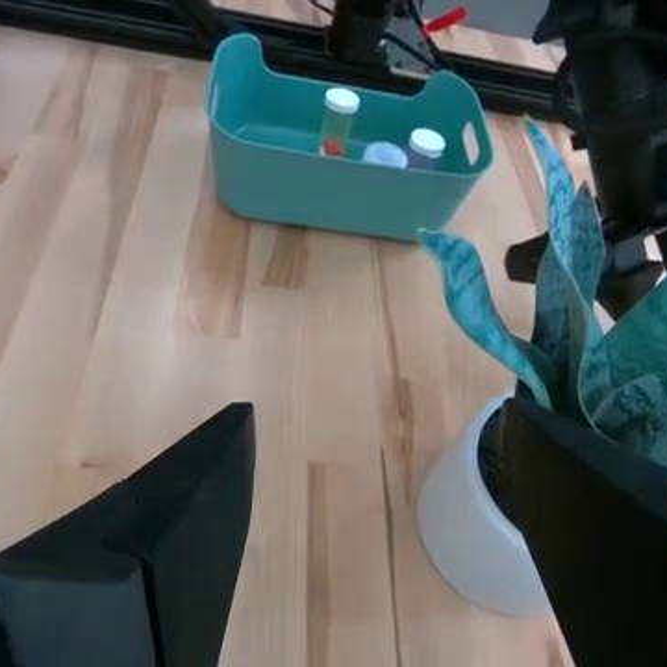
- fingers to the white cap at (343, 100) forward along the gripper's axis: 15.8 inches
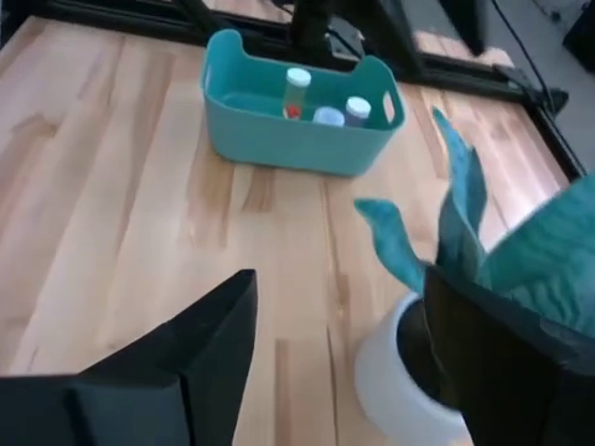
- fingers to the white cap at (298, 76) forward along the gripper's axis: 14.8 inches
